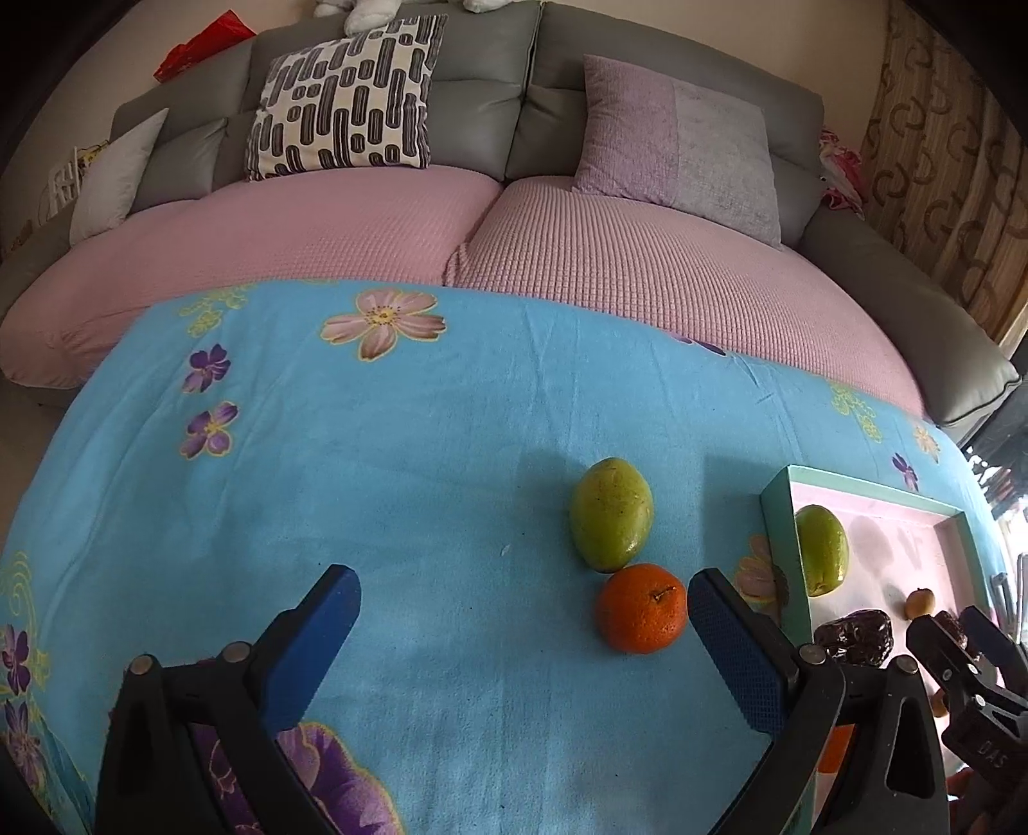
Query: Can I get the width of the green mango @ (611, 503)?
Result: About 43 mm across.
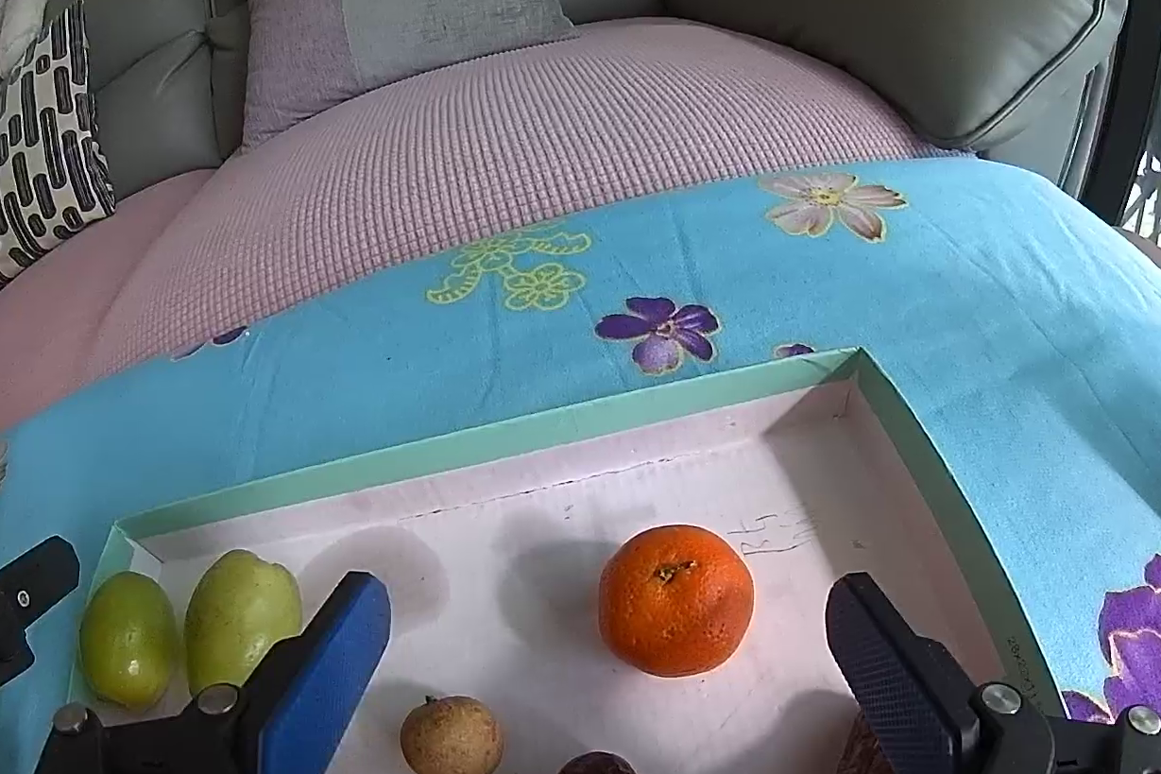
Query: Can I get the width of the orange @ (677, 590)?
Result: About 36 mm across.
